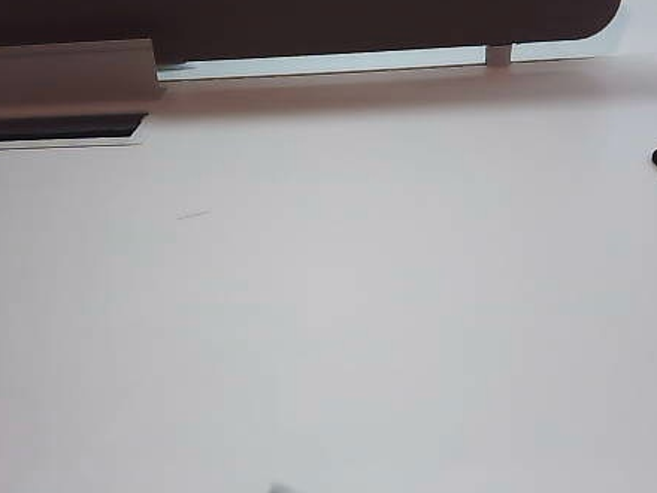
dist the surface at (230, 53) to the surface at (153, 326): 37.6 centimeters
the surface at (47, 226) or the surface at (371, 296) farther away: The surface at (47, 226)
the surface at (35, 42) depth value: 66.4 centimeters
